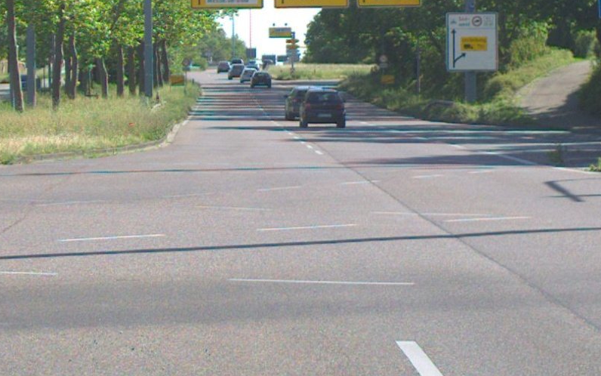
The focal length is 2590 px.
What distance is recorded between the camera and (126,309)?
17.8 meters

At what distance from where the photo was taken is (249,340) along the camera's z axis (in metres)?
15.7

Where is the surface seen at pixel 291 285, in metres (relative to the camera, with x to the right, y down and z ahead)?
(-0.07, 0.74, 19.93)

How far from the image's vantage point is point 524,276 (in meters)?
20.7

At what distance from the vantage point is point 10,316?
56.0ft

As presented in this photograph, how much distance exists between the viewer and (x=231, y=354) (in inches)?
589

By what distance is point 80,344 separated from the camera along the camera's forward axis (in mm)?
15477

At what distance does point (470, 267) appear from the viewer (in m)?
21.6

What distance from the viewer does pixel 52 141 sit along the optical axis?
2050 inches

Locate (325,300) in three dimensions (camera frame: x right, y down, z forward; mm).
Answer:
(182, 802, 18552)

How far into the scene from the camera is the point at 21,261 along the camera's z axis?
72.9 ft
